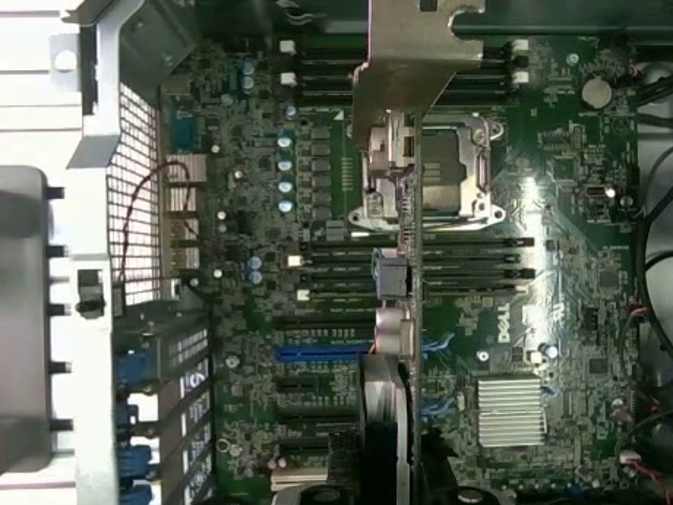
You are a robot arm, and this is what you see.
The spot at <171, 419> sits 0.29 m from the camera.
The depth at the spot at <53, 397> is 0.40 m.
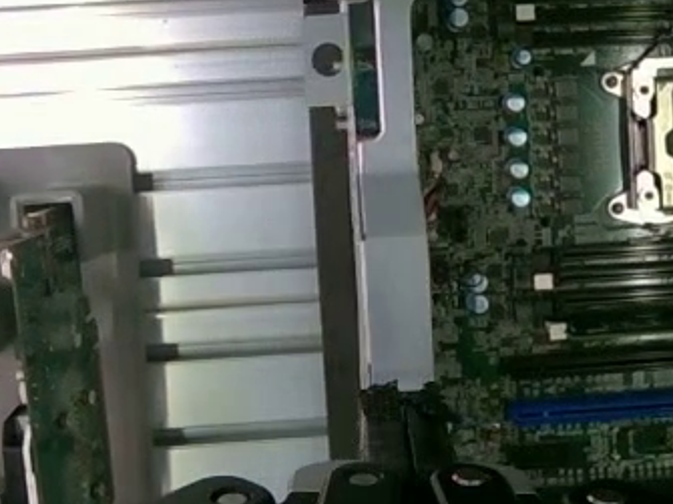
The spot at <9, 288> sits 0.37 m from the camera.
The depth at the spot at <571, 81> is 0.34 m.
